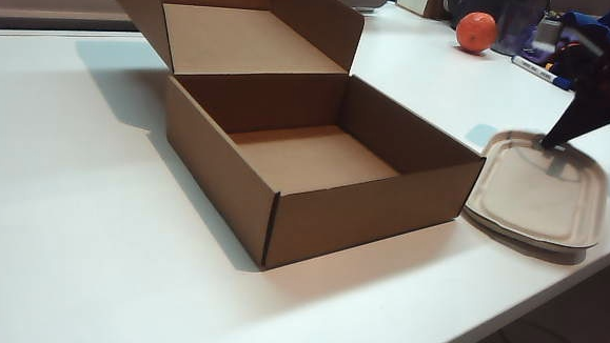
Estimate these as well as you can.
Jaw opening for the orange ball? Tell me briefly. The orange ball measures 0.078 meters across.
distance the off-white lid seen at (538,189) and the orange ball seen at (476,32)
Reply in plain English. Straight-line distance, the off-white lid to the orange ball: 0.557 meters.
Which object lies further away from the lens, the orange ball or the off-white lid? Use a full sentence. Of the orange ball and the off-white lid, the more distant from the viewpoint is the orange ball.
